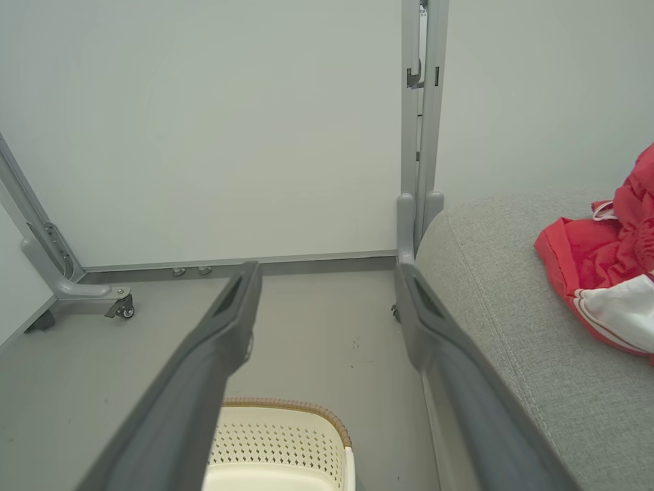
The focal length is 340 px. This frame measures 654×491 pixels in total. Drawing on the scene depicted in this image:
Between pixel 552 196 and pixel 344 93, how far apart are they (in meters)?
0.456

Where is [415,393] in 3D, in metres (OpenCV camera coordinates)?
(0.176, 0.293, 0.646)

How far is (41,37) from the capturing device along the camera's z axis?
70.1cm

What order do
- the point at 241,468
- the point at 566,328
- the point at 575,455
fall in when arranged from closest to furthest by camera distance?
the point at 575,455 → the point at 566,328 → the point at 241,468

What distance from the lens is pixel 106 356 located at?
32.00 inches

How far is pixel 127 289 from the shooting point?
923 millimetres

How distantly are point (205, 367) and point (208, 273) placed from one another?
1069 millimetres

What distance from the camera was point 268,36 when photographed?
2.251 ft

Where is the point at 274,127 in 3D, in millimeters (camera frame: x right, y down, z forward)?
(-119, -269, 776)

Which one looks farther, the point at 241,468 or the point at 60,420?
the point at 60,420

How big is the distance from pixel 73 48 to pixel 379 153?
70.7cm

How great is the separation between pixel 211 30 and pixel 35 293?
0.809 m

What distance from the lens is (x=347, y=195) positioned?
0.850 meters

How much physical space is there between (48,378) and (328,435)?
76.5cm

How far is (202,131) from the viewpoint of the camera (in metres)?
0.791

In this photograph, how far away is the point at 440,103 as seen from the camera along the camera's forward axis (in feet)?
2.398

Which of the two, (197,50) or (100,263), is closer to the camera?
(197,50)

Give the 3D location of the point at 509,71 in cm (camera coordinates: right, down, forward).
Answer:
(36.4, -34.7, 69.1)

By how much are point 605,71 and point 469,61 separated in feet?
0.896

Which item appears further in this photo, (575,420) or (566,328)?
(566,328)

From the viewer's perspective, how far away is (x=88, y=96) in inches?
30.08

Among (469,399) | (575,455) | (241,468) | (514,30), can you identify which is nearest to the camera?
(469,399)

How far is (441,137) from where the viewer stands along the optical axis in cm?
76.6
